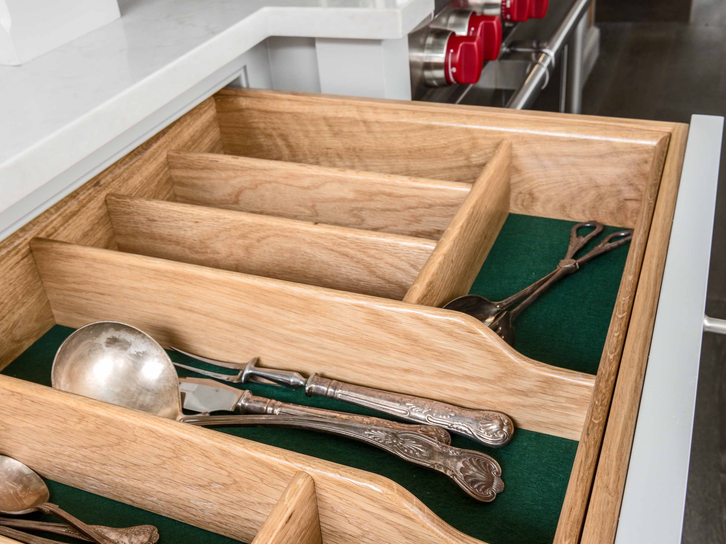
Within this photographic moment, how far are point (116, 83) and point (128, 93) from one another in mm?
33

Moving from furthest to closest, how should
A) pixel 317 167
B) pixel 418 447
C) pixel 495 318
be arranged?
1. pixel 317 167
2. pixel 495 318
3. pixel 418 447

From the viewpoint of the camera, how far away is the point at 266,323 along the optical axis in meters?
0.72

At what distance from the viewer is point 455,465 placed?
0.61 meters

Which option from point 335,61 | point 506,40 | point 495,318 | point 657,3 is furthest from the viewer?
point 657,3

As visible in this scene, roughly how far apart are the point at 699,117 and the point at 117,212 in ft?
2.53

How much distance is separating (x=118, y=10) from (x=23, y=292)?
49 cm

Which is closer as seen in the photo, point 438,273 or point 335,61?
point 438,273

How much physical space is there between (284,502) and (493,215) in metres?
0.52

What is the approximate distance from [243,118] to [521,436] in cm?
66

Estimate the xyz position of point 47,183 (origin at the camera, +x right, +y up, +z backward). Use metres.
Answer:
(-0.36, 0.10, -0.79)

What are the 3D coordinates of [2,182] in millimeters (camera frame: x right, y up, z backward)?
(-343, 86, -655)

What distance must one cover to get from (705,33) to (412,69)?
3480 mm

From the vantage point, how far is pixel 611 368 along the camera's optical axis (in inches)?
23.2

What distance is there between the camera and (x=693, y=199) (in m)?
0.78

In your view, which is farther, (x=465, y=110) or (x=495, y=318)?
(x=465, y=110)

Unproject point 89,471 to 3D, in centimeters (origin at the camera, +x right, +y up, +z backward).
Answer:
(-25, -18, -62)

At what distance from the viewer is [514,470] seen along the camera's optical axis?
621 mm

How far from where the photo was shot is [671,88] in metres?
3.29

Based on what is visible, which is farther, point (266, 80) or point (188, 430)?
point (266, 80)

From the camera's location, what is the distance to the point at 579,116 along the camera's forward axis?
919mm

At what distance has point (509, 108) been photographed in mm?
1155

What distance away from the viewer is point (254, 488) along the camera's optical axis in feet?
1.79
